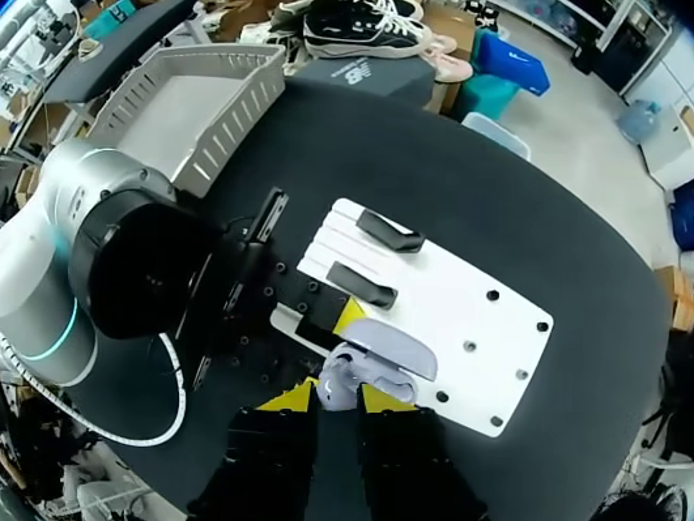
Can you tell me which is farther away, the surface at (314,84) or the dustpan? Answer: not in view
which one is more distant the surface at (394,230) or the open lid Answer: surface at (394,230)
